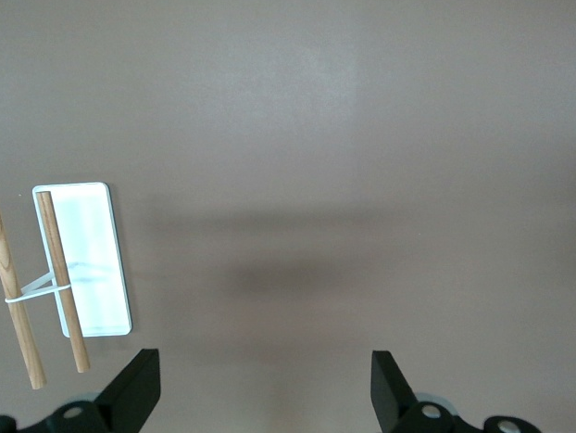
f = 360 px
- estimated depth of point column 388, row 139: 50.0 centimeters
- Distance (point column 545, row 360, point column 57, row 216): 79.4 centimeters
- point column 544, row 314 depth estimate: 56.0 centimeters
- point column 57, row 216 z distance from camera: 51.8 centimeters
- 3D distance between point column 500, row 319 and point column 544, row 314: 6.9 centimeters
